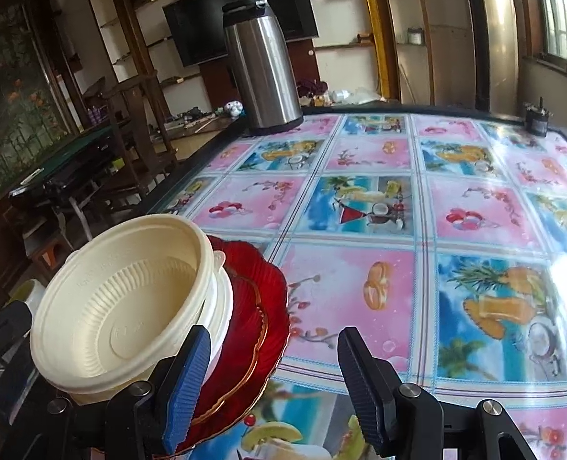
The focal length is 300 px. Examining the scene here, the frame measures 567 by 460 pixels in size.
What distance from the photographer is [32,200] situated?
1.356 meters

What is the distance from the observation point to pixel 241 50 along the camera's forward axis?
0.510 m

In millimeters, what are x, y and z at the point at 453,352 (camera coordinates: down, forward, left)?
(84, 173, -124)

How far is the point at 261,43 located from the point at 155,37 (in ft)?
8.309

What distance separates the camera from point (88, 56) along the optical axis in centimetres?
239.0

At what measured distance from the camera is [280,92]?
56.6cm

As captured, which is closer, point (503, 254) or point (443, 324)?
point (443, 324)

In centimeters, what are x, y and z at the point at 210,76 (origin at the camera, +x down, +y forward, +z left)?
(-142.8, 239.9, 64.2)

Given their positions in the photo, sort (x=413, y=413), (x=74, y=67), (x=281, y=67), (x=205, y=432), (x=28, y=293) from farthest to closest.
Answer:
(x=74, y=67)
(x=28, y=293)
(x=281, y=67)
(x=205, y=432)
(x=413, y=413)

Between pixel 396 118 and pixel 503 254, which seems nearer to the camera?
pixel 503 254

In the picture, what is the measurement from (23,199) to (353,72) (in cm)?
254.3

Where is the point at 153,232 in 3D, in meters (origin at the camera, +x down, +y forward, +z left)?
(0.000, 0.208, 0.097)

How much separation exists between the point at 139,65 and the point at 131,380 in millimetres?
3121

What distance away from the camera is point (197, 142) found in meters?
2.396

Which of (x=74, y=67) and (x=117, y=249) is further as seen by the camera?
(x=74, y=67)

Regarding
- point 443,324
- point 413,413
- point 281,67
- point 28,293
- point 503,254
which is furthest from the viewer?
point 28,293

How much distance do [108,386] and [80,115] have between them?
11.786 feet

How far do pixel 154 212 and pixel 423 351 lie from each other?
0.397m

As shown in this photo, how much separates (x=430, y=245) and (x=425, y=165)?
172mm

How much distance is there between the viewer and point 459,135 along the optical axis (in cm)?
45.3

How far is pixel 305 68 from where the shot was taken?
2155mm

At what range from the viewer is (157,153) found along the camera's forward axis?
1.577 metres

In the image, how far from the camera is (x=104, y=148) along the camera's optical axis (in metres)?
1.492
